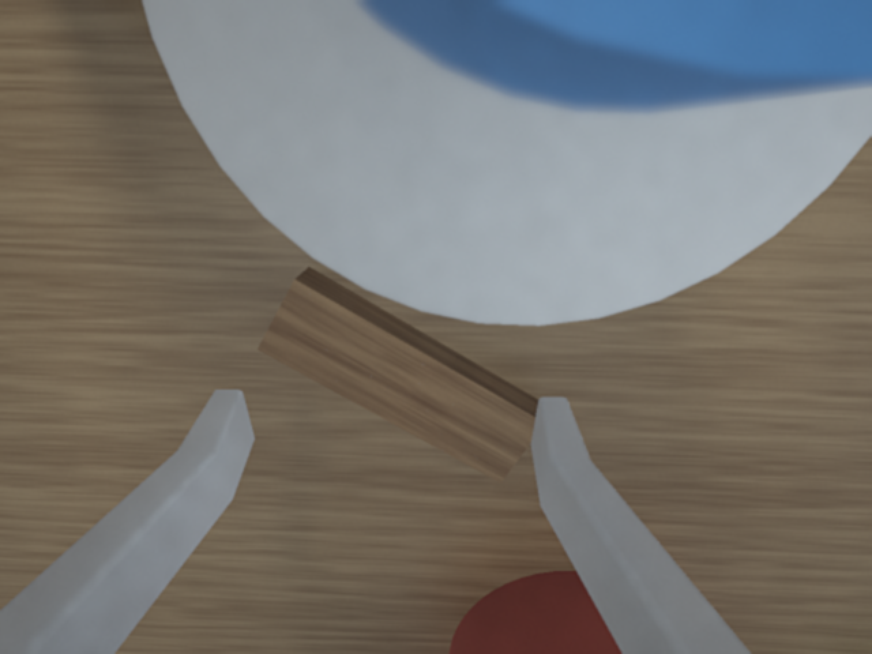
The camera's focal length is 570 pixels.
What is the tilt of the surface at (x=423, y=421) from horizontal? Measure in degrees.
Around 0°
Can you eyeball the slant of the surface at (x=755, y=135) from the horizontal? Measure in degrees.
Around 54°
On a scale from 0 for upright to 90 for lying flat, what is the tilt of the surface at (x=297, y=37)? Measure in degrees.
Around 36°
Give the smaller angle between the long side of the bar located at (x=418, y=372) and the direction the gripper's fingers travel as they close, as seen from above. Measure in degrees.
Around 30°
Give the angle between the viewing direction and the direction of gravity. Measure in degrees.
Around 19°
